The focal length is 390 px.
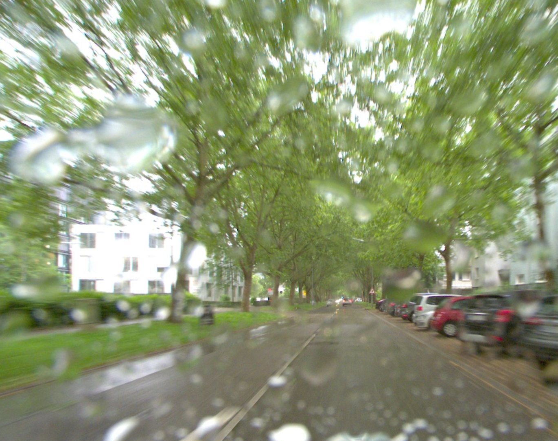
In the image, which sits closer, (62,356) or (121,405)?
(121,405)

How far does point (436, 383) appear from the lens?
6331 mm

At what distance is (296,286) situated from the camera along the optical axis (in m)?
66.0

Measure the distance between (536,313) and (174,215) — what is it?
17.8 meters

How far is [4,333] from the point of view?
58.3ft

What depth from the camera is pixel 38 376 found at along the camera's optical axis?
893cm

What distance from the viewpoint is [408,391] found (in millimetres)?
5776

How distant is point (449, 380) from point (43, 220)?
24.9 m

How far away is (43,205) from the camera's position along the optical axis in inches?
873

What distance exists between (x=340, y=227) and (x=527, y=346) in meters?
46.4

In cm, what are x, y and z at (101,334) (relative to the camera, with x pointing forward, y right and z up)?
(1605, -666, -443)

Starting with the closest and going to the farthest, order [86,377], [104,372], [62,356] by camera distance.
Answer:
1. [86,377]
2. [104,372]
3. [62,356]

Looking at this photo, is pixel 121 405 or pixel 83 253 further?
pixel 83 253

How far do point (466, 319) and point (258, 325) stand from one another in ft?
53.6

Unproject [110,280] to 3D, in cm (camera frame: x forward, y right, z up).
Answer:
(6123, -2362, -900)

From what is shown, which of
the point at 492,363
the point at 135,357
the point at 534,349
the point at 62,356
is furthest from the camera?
the point at 135,357

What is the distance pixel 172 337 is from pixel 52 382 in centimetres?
752

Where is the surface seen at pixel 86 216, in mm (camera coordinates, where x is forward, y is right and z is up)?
(26829, -11360, -30)

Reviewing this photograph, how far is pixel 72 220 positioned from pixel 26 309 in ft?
30.1

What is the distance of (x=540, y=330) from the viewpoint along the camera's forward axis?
6199mm

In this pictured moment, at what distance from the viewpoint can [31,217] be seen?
2500cm

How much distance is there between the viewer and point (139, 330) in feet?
60.5

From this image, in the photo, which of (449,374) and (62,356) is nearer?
(449,374)
